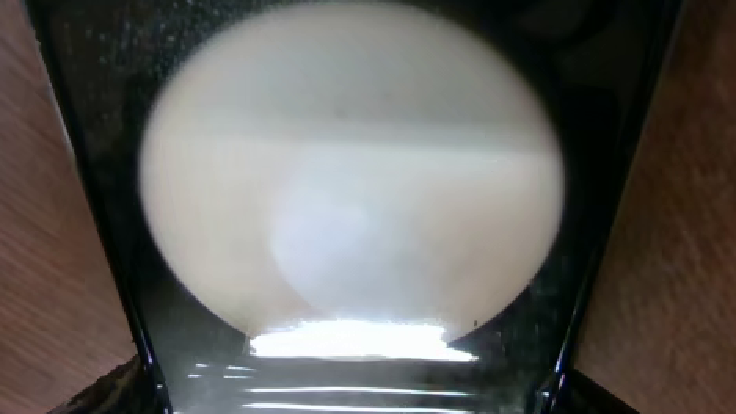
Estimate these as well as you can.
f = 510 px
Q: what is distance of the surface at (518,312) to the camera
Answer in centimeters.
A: About 8.3 cm from the camera.
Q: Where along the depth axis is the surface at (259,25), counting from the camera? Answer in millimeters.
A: 63 mm from the camera.
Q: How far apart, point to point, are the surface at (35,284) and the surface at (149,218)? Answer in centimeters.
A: I'd say 3.6 cm.
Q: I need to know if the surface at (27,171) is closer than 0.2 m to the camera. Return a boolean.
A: true
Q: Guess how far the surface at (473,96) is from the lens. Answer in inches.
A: Depth: 2.6 in.
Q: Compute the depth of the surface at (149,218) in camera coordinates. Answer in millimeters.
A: It's about 74 mm away.
